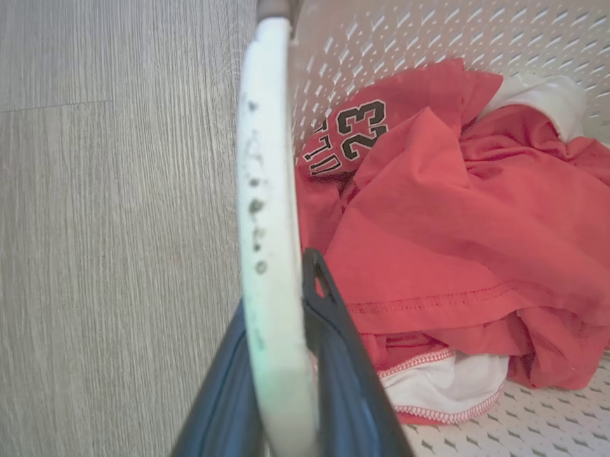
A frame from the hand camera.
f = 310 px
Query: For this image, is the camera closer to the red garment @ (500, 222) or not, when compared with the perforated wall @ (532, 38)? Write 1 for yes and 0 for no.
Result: 1
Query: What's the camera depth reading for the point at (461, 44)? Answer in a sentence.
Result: From where the picture was taken, the point at (461, 44) is about 16.8 centimetres away.
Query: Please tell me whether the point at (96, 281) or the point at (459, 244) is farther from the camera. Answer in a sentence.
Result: In terms of distance to the camera, between the point at (96, 281) and the point at (459, 244) the larger belongs to the point at (96, 281).
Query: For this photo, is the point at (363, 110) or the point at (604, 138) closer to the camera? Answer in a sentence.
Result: Of the two, the point at (363, 110) and the point at (604, 138), the one nearest the camera is the point at (363, 110).
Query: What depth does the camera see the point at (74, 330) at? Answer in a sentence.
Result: In this image, the depth of the point at (74, 330) is roughly 23.5 centimetres.
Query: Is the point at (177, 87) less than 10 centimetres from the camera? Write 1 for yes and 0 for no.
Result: 0
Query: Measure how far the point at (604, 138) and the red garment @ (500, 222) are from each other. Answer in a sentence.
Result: The distance separating the point at (604, 138) and the red garment @ (500, 222) is roughly 16.3 centimetres.
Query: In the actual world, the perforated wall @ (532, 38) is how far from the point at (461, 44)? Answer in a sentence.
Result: Taking depth into account, the perforated wall @ (532, 38) and the point at (461, 44) are 4.3 centimetres apart.
